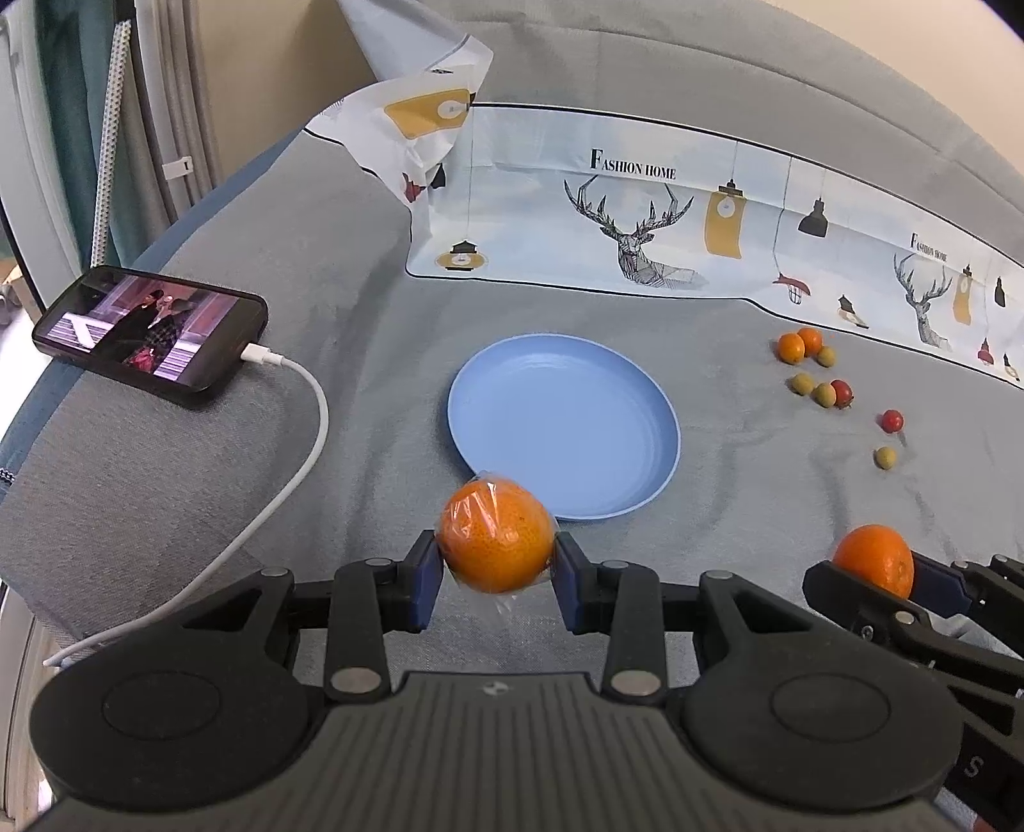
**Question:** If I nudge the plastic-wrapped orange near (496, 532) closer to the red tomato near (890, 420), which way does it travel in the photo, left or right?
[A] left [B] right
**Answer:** [B]

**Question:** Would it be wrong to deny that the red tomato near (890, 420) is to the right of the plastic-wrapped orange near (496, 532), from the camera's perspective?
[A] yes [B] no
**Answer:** [A]

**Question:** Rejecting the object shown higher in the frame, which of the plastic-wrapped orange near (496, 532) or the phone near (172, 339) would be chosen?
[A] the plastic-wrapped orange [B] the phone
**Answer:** [A]

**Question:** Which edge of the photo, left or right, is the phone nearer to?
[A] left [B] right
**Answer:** [A]

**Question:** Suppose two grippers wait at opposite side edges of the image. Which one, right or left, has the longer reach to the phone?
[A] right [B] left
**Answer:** [A]

